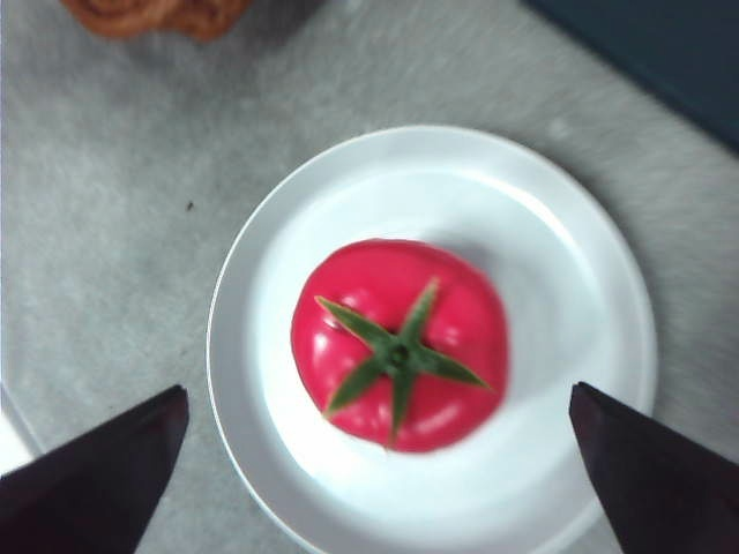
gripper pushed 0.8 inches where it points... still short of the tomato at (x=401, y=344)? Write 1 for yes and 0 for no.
1
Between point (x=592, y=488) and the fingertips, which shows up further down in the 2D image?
Point (x=592, y=488).
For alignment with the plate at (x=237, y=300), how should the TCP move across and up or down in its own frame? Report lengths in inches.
2.7 inches left / 1.1 inches down.
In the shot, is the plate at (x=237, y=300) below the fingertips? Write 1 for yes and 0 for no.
0.
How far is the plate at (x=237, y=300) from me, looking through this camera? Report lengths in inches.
About 9.7 inches.
